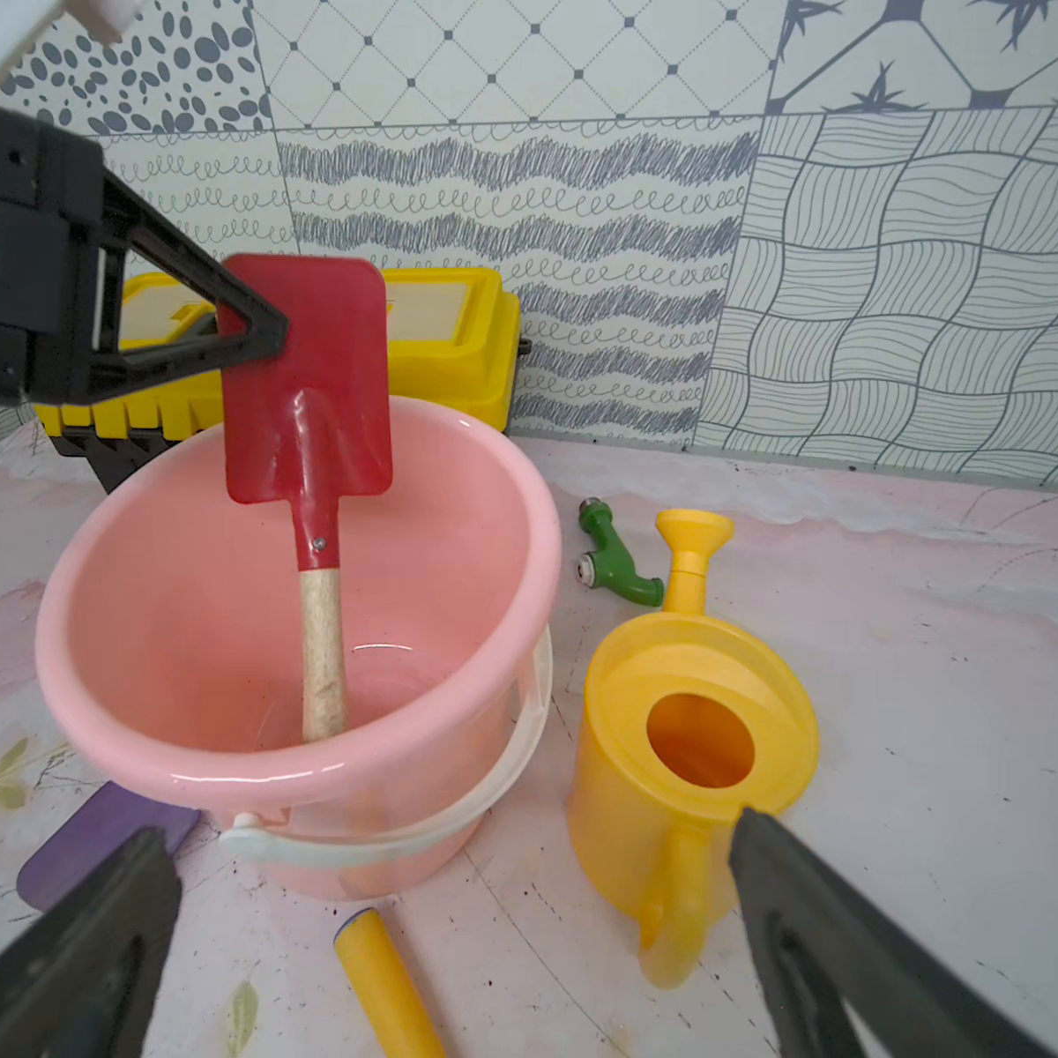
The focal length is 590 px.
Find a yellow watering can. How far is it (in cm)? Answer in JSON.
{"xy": [698, 736], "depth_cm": 26.7}
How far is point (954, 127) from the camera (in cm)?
41.6
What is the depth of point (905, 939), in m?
0.068
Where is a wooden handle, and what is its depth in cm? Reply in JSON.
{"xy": [323, 600], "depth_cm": 23.8}
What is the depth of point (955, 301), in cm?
47.8
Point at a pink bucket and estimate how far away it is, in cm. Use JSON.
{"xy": [169, 619], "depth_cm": 30.3}
